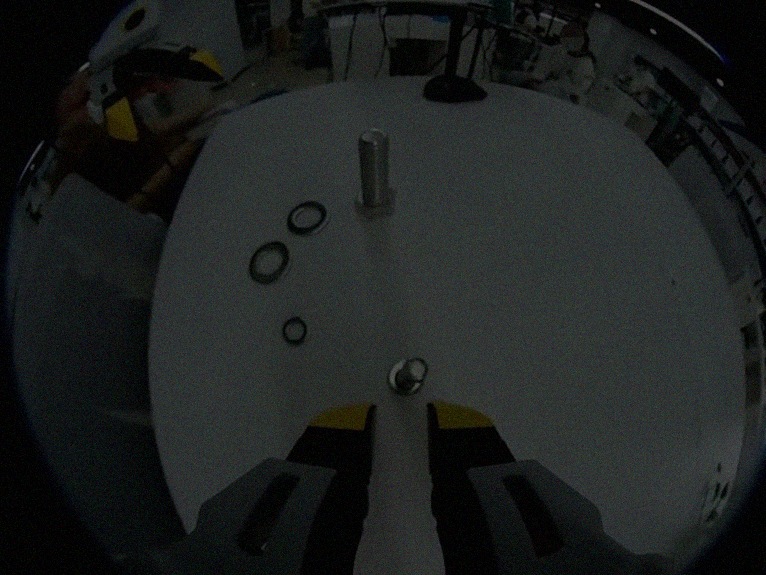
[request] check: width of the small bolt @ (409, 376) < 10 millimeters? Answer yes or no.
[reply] No
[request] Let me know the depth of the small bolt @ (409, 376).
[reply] Approx. 141 millimeters
